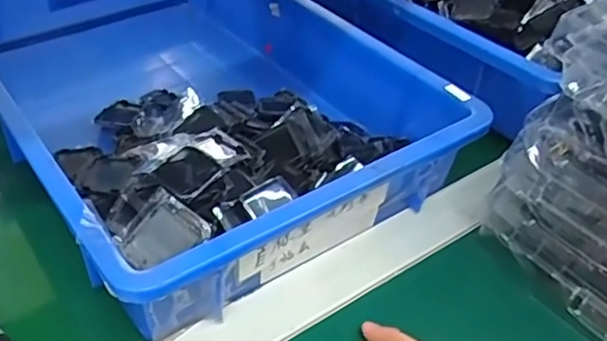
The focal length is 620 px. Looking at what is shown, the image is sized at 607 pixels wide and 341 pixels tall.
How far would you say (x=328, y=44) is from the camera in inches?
21.69

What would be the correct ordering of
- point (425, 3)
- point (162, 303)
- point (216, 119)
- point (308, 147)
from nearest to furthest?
point (162, 303) < point (308, 147) < point (216, 119) < point (425, 3)

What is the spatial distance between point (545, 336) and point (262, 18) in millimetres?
379

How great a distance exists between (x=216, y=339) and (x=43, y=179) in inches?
5.63

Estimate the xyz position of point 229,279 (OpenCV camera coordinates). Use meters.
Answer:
(-0.046, 0.067, 0.373)

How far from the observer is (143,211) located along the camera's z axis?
34.8cm

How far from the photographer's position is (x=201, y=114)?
19.29 inches

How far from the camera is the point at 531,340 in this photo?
1.416 ft

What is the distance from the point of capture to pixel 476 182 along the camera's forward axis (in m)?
0.463

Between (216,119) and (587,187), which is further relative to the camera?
(216,119)

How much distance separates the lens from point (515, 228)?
1.361 ft

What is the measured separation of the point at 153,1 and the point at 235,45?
0.134 m

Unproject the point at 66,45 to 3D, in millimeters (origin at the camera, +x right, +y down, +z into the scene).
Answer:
(-260, -137, 653)

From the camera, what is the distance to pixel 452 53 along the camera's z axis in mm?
538

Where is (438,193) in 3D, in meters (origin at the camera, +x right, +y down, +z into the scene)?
(0.099, 0.017, 0.471)

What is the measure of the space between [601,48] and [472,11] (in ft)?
0.728

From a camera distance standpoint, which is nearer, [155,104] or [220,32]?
[155,104]

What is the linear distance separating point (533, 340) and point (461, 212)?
9.9 cm

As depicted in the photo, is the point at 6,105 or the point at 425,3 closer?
the point at 6,105

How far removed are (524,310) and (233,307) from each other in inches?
7.71

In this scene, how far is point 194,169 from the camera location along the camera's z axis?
0.376 metres

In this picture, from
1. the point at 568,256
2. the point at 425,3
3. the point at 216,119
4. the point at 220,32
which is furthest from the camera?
the point at 220,32

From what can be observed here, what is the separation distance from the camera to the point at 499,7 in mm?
551
